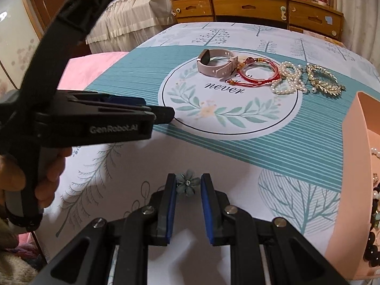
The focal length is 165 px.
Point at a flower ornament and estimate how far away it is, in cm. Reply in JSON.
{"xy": [186, 183], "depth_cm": 12.7}
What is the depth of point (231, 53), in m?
0.24
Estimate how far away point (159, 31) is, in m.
1.13
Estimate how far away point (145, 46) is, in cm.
39.5
